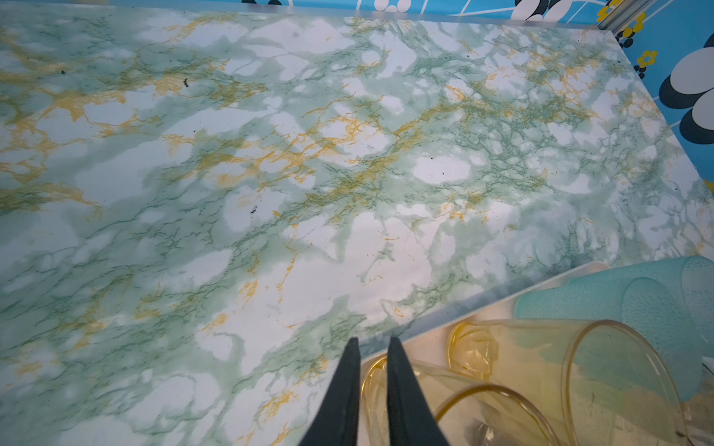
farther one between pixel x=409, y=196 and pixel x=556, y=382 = pixel x=409, y=196
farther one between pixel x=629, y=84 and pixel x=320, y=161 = pixel x=629, y=84
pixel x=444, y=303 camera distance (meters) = 0.279
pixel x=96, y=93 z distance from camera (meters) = 0.250
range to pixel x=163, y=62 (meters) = 0.278
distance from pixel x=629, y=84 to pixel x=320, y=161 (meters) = 0.673
